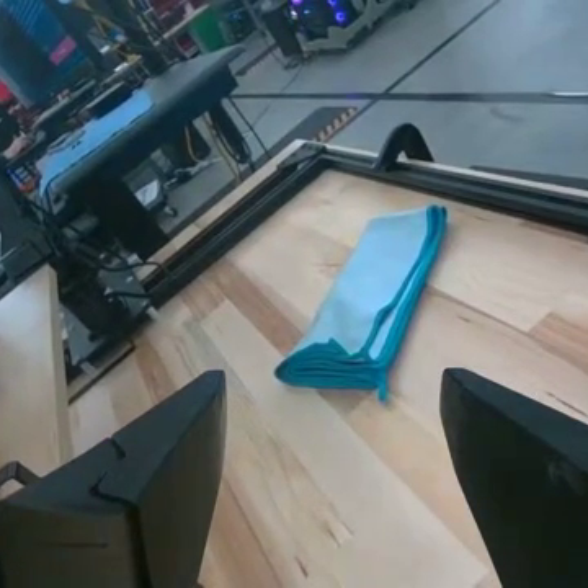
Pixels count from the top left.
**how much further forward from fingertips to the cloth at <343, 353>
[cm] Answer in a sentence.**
The cloth at <343, 353> is 27.2 centimeters ahead.

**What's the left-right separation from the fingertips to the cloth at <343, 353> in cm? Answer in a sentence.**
It's 3.6 centimeters right.

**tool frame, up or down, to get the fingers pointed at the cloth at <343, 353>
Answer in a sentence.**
Move the gripper down.

